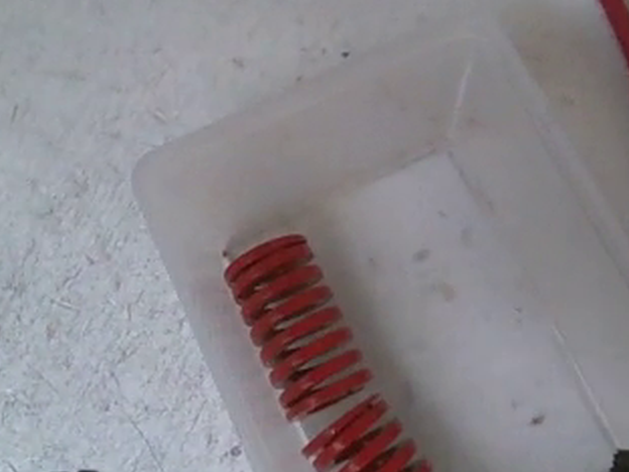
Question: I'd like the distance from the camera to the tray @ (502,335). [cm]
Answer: 25.9 cm

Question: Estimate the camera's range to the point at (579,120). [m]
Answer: 0.277 m

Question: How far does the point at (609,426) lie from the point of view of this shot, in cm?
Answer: 25.0 cm

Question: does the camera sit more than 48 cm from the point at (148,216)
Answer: nope

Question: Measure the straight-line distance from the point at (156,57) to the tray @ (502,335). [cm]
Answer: 16.1 cm

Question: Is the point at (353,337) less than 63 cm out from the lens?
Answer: yep

